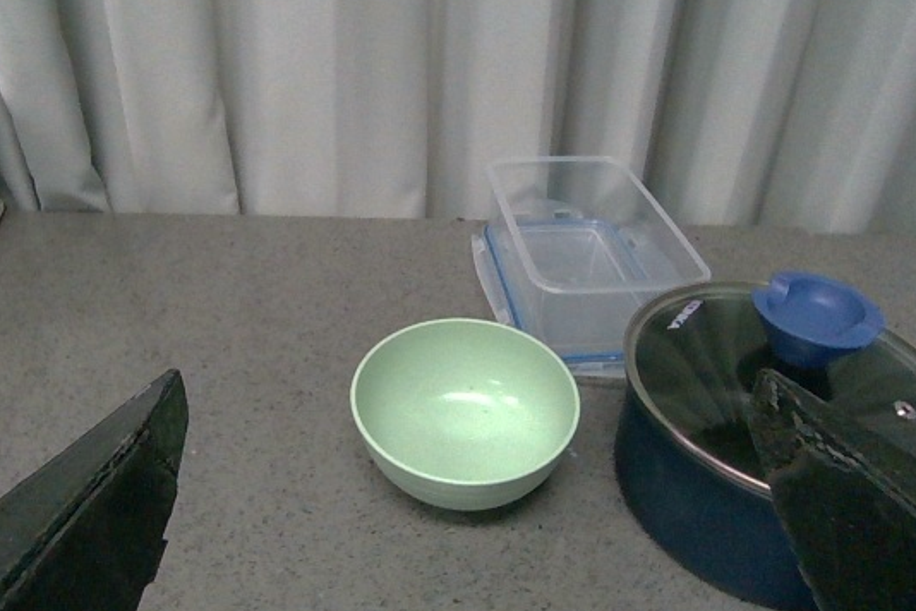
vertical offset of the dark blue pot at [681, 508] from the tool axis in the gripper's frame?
down 0.231 meters
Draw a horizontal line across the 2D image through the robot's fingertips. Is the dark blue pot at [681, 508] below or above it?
below
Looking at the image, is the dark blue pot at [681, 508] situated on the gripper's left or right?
right
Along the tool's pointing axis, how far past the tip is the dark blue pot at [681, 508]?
roughly 0.158 meters
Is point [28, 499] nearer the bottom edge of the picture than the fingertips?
yes
